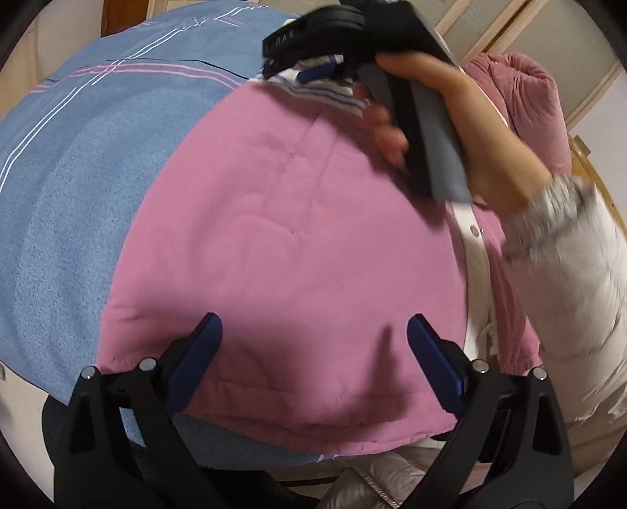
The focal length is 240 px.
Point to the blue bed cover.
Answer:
(98,176)

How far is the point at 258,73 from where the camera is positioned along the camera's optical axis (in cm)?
22.4

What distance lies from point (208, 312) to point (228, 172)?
81mm

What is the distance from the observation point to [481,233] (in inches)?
8.97

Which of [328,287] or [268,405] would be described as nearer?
[268,405]

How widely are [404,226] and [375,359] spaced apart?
3.78 inches

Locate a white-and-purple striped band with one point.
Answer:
[325, 94]

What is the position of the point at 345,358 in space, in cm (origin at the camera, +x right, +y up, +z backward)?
(1.7, -5.7, -11.7)

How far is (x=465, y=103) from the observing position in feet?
0.354

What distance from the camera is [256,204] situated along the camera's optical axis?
0.437 ft

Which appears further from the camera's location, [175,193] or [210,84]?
[210,84]

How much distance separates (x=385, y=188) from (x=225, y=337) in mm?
150

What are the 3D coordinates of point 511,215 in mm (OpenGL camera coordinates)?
(146, 26, -131)

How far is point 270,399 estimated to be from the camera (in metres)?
0.097

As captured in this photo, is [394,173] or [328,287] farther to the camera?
[394,173]

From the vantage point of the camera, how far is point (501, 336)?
0.183m

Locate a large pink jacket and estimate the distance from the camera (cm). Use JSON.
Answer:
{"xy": [313, 235], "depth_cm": 13.8}

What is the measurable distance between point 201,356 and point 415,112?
183 millimetres

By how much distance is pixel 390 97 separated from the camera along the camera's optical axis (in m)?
0.141

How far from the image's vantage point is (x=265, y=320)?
0.110 meters
